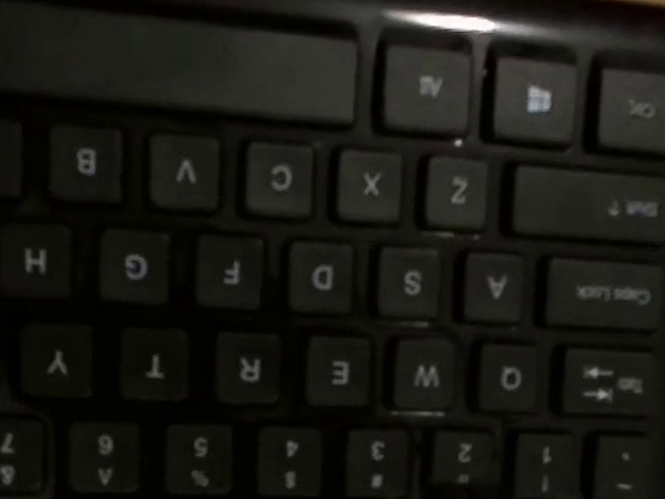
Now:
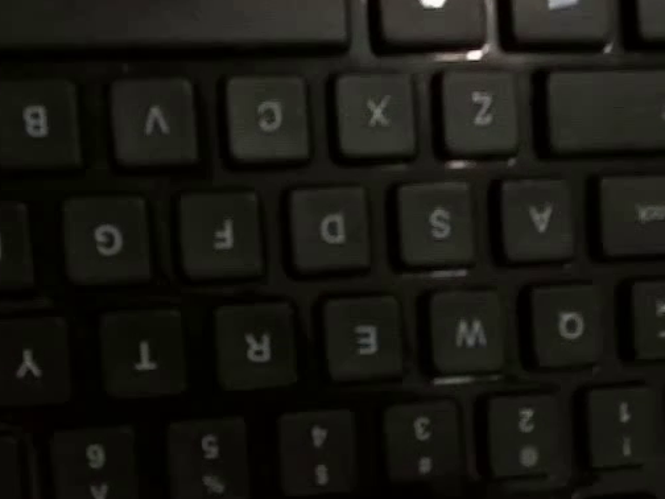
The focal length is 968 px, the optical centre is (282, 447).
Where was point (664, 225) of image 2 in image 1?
[598, 303]
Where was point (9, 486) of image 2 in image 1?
[32, 462]
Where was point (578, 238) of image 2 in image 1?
[526, 307]
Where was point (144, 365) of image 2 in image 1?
[154, 374]
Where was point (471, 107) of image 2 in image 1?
[450, 188]
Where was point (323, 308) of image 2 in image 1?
[308, 342]
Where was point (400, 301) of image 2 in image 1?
[372, 343]
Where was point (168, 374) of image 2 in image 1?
[173, 383]
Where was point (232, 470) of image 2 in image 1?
[217, 468]
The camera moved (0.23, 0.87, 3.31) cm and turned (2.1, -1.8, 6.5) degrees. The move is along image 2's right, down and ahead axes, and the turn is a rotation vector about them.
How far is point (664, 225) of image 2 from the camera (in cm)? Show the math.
Same point in image 1: (598, 303)
Lens distortion: small
Corrected for the turn = (598, 303) rotated by (-2.1, 1.8, -6.5) degrees = (614, 301)
Disparity in y = 301 - 225 = 76 px
Pixels from centre = 301 - 447 = -146 px
Depth = (focal length * move down - pixels from centre * move ahead) / disparity = (968 * 0.87 - (-146) * 3.31) / 76 = (842.16 - (-483.26)) / 76 = 1325.42 / 76 = 17.4 cm
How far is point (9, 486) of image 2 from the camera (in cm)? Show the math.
Same point in image 1: (32, 462)
Lens distortion: small
Corrected for the turn = (32, 462) rotated by (-2.1, 1.8, -6.5) degrees = (69, 524)
Disparity in x = 69 - 9 = 60 px
Pixels from centre = 69 - 282 = -213 px
Depth = (focal length * move right - pixels from centre * move ahead) / disparity = (968 * 0.23 - (-213) * 3.31) / 60 = (222.64 - (-705.03)) / 60 = 927.67 / 60 = 15.5 cm
